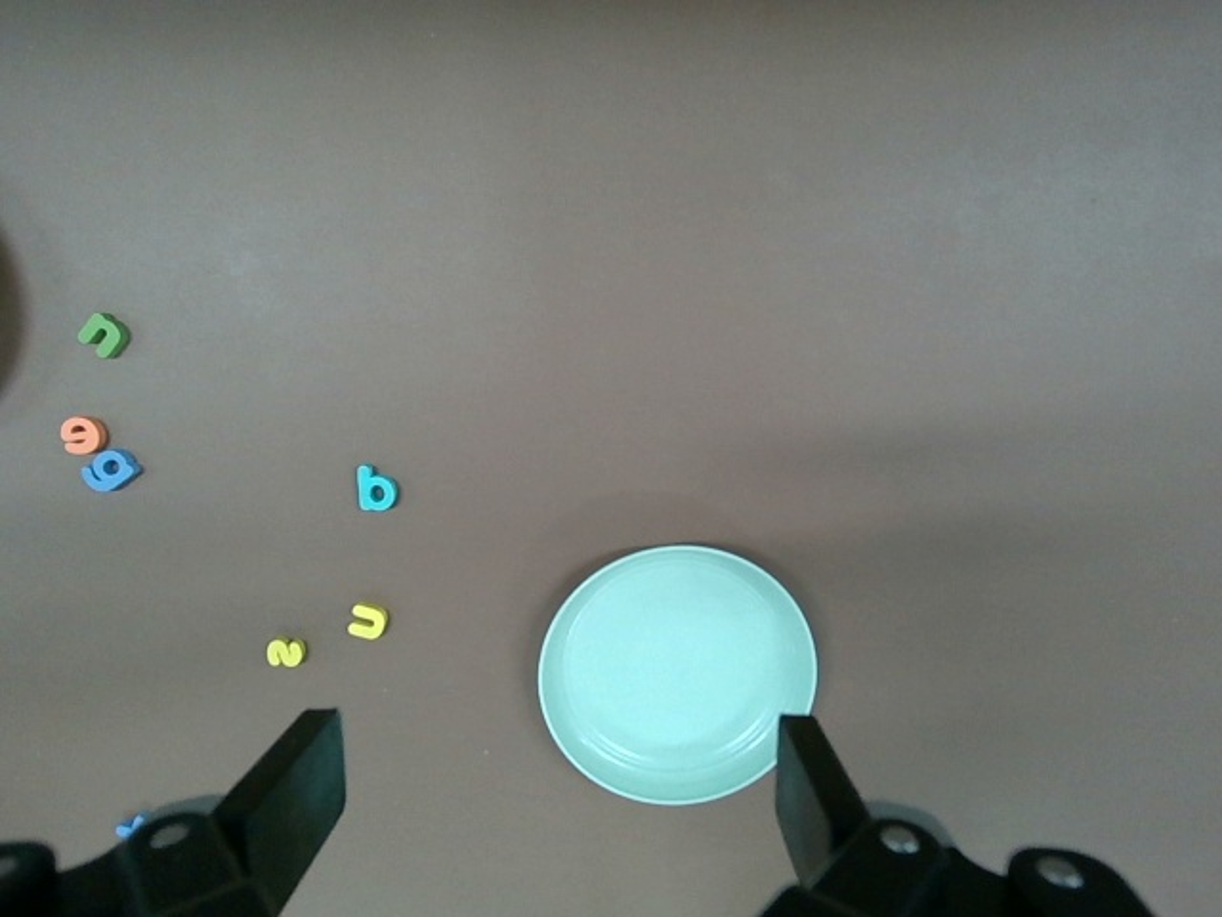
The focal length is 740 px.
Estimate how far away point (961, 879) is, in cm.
10.1
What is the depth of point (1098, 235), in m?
0.500
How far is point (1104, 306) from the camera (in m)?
0.509
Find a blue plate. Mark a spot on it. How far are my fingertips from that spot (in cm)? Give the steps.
Where the fingertips would meet: at (566, 730), depth ≈ 16.4 cm
Blue plate: at (680, 650), depth ≈ 54.4 cm
Ahead = object depth - fingertip depth = 54.4 - 16.4 = 38.0 cm
Right of the fingertips ≈ 5.9 cm
Down from the fingertips ≈ 7.9 cm
Straight-line distance = sqrt(ahead^2 + right^2 + down^2) = sqrt(38.0^2 + 5.9^2 + 7.9^2) = 39.3 cm
